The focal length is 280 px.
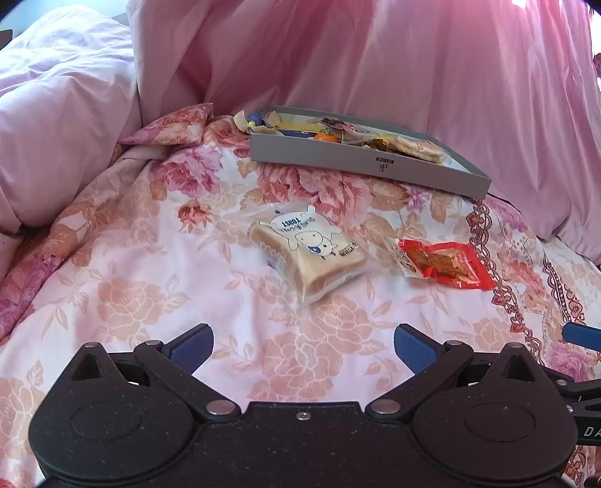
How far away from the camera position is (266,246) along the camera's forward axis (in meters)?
0.28

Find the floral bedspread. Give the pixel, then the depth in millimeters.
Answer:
(157,285), 226 millimeters

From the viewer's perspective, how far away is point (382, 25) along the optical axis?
368mm

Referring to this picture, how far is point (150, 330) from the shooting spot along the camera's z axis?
187 mm

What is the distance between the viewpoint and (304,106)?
1.651 ft

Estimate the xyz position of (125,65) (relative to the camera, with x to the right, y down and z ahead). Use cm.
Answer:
(-25.5, -27.8, 26.8)

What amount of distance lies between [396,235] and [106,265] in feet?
1.09

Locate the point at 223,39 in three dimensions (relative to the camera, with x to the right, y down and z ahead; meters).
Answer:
(-0.126, -0.351, 0.333)

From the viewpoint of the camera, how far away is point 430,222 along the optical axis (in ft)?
1.17

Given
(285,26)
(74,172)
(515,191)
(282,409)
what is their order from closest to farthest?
(282,409)
(74,172)
(285,26)
(515,191)

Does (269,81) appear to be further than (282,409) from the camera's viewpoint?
Yes

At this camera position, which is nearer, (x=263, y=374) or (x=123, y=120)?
(x=263, y=374)

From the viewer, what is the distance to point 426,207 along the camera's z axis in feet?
1.15

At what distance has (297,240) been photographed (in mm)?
275

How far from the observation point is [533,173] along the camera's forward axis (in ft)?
1.64

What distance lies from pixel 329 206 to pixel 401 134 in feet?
1.01

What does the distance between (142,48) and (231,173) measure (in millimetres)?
229

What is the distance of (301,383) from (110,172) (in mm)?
326
